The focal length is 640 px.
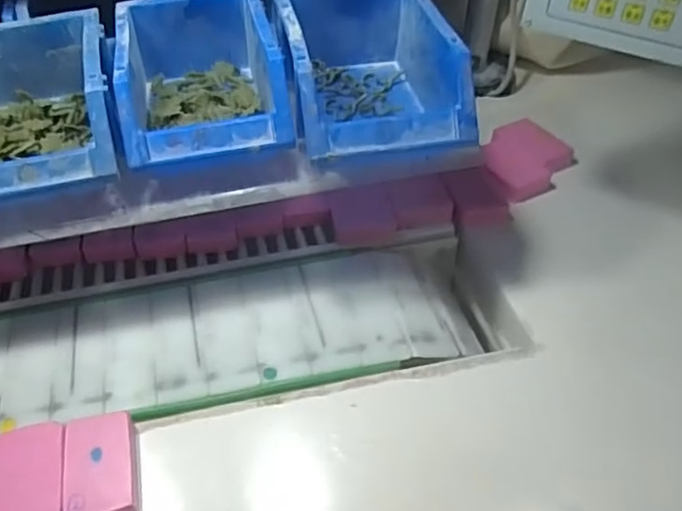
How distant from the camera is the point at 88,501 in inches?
15.50

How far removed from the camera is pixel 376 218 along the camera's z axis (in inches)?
22.92

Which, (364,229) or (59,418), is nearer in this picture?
(59,418)

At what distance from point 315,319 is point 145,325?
13.7cm

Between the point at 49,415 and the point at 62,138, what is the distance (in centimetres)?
21.3

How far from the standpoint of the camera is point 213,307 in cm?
51.7

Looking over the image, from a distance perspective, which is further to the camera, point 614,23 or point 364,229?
point 364,229

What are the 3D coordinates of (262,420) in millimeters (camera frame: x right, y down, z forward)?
(-59, 117, 460)

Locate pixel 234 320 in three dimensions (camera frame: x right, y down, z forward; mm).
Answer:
(-88, 51, 506)

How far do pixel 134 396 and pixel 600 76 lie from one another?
623 millimetres

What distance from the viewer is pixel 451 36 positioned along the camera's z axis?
1.548ft

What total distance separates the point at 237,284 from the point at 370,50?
0.246m

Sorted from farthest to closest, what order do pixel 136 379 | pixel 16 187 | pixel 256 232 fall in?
pixel 256 232 → pixel 136 379 → pixel 16 187

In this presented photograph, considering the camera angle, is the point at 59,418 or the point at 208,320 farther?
the point at 208,320

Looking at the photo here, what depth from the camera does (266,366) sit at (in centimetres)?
47.6

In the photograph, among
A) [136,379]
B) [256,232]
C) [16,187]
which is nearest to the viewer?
[16,187]

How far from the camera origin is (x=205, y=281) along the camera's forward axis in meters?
0.543

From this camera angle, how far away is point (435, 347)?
50.2cm

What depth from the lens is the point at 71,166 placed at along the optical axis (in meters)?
0.429

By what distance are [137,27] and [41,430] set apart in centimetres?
33.7

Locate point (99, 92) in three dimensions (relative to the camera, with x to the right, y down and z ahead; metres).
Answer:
(-0.172, -0.115, 0.426)

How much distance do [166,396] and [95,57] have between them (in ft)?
0.852

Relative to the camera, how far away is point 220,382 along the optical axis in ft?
1.533
